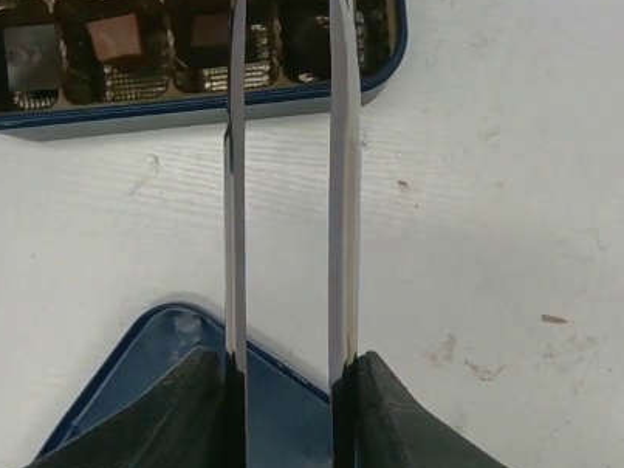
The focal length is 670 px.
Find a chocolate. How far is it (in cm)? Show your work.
Location: (33, 64)
Endpoints: (30, 25), (35, 90)
Size in the image = sqrt((35 - 30)^2 + (90 - 25)^2) = 65 px
Physical size: about 2.6 cm
Distance from the camera = focal length * physical size / size in the image = 670 * 2.6 / 65 = 26.8 cm
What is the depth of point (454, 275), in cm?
31.9
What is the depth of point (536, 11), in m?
0.306
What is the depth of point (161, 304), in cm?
31.9
